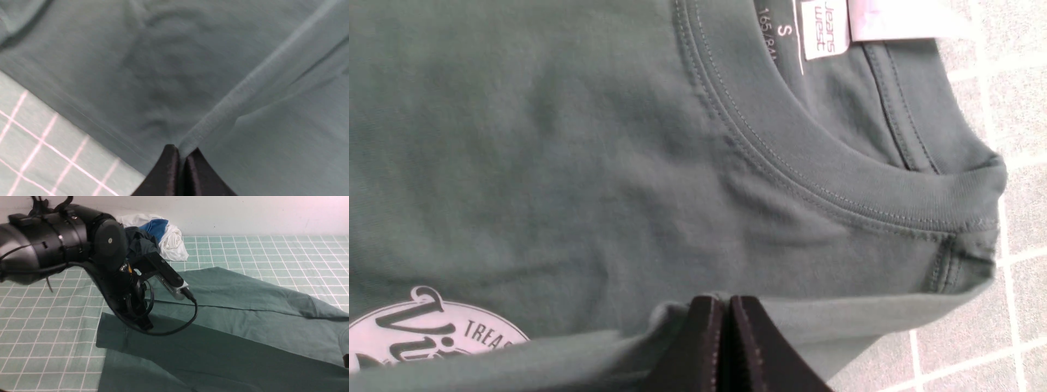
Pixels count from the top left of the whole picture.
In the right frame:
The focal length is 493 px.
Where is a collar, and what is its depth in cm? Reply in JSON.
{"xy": [840, 180], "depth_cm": 18.9}
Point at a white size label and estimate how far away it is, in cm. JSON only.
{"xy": [826, 27], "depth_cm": 18.2}
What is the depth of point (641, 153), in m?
0.175
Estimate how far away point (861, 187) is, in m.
0.191
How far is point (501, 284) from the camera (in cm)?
17.1
